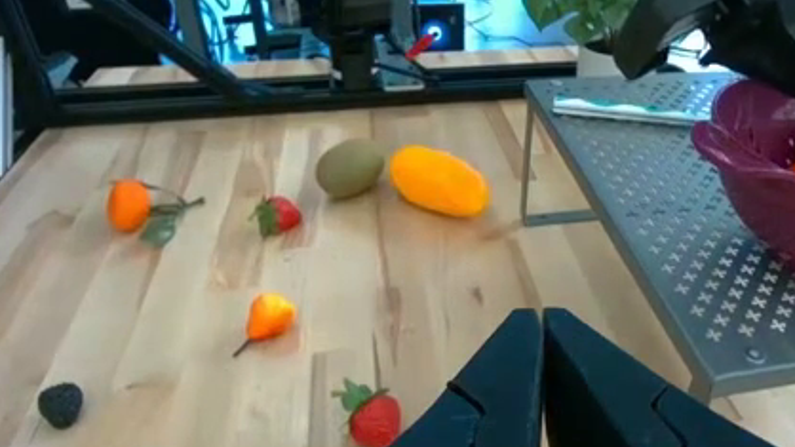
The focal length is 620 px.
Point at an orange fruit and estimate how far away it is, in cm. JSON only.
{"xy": [130, 194], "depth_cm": 54.1}
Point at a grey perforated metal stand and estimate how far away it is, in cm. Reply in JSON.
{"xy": [765, 331], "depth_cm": 27.4}
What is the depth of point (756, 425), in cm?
39.9
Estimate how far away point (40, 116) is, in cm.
70.7
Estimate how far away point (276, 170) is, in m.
0.649
